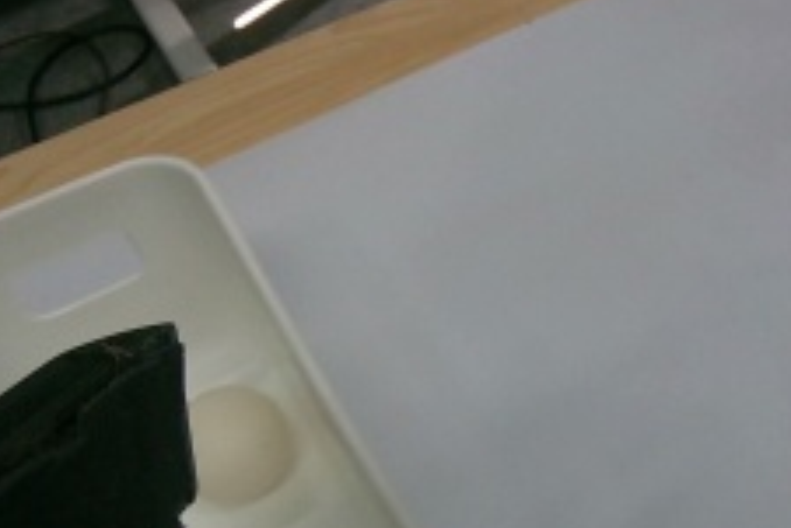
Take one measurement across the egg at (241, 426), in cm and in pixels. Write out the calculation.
Actual size ≈ 3.9 cm
Endpoints: (237, 385), (250, 500)
Apparent size = sqrt((250 - 237)^2 + (500 - 385)^2) = 116 px
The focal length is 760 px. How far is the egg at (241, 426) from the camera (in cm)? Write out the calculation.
Depth = focal length * actual size / apparent size = 760 * 3.9 / 116 = 25.6 cm
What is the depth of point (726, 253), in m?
0.329
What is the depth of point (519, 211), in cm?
34.7
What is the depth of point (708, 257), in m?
0.329
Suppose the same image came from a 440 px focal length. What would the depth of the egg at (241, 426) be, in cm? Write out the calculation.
Depth = focal length * actual size / apparent size = 440 * 3.9 / 116 = 14.8 cm
